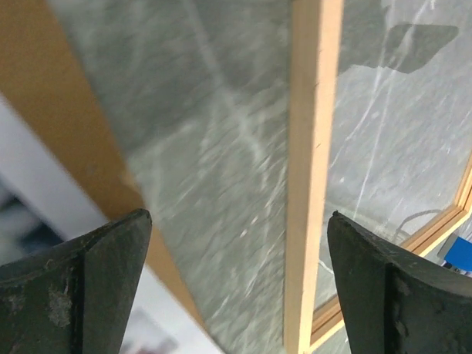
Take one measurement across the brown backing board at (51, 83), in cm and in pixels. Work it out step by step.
Real span ≈ 2.6 cm
Endpoints: (18, 112), (77, 62)
Span in the image = √((77 − 18)² + (112 − 62)²) = 77 px
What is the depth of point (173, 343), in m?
0.211
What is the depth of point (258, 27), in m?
0.156
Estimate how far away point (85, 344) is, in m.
0.093
